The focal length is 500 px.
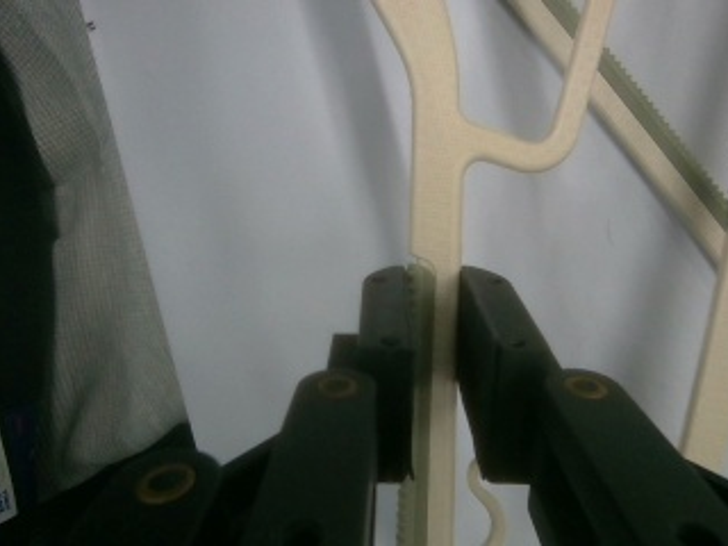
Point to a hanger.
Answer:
[433,205]

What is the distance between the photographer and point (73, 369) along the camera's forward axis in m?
0.238

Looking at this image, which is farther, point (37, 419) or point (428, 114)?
point (37, 419)

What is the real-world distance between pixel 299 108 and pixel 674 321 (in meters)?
0.128

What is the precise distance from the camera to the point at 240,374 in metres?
0.161

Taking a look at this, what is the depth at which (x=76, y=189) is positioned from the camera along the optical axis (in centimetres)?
25.0

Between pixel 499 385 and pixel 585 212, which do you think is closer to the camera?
pixel 499 385

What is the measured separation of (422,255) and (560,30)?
97 millimetres

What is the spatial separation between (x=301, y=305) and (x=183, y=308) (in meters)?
0.040

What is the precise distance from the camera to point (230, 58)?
15.6 cm

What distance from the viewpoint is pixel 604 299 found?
0.463 feet

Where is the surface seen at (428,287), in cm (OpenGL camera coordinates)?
(1.1, -0.3, -8.5)

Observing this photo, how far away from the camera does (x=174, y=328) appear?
0.164 meters

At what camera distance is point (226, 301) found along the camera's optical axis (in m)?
0.161

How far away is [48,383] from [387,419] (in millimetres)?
218

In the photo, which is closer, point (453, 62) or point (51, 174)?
point (453, 62)

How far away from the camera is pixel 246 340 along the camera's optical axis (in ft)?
0.525

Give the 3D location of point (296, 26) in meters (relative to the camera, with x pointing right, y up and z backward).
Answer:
(-0.020, 0.076, -0.152)
